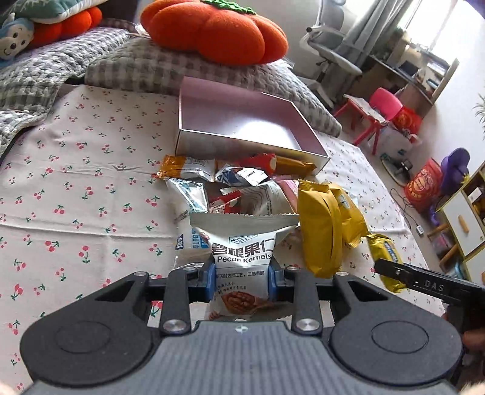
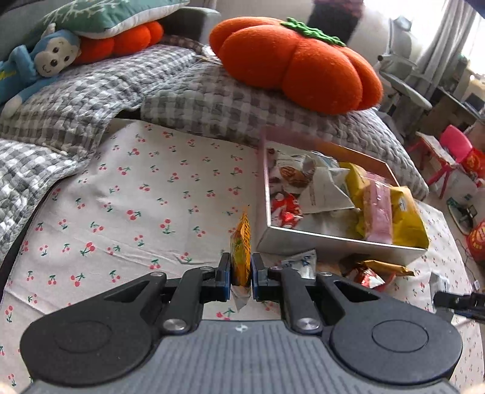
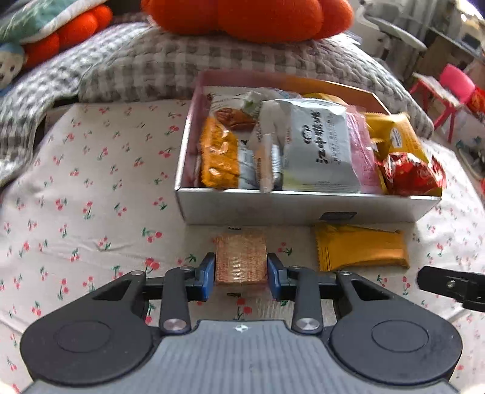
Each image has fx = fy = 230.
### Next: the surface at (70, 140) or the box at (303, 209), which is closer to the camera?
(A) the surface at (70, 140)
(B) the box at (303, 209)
B

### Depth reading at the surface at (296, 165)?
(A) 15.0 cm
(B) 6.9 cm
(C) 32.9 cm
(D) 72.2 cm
A

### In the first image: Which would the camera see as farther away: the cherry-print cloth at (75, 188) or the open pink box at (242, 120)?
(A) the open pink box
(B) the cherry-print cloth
A

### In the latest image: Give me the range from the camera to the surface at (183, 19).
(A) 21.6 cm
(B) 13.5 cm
A

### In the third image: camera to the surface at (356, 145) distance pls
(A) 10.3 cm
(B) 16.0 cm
B

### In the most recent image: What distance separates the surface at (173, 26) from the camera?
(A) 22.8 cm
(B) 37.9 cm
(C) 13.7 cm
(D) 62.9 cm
A

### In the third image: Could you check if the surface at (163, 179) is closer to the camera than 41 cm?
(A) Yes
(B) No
A

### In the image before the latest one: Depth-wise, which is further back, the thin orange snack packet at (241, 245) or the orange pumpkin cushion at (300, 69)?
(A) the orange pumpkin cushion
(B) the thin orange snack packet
A

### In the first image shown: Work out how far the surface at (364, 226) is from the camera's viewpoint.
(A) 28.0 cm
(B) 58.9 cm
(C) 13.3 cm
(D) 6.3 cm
A

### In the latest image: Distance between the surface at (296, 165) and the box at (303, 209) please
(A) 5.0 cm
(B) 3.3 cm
B

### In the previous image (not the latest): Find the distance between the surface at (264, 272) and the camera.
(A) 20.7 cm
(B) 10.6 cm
B

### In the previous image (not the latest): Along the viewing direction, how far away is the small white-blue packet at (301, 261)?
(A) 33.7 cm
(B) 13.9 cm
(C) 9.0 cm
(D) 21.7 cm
D

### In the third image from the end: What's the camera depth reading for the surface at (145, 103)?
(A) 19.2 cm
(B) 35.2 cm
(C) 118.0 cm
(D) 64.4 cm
B

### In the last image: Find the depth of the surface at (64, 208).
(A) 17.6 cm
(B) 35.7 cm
A

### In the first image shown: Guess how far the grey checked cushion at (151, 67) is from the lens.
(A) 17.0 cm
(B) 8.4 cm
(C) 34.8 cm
C

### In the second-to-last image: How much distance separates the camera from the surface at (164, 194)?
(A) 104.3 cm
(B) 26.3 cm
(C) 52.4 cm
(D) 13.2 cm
B

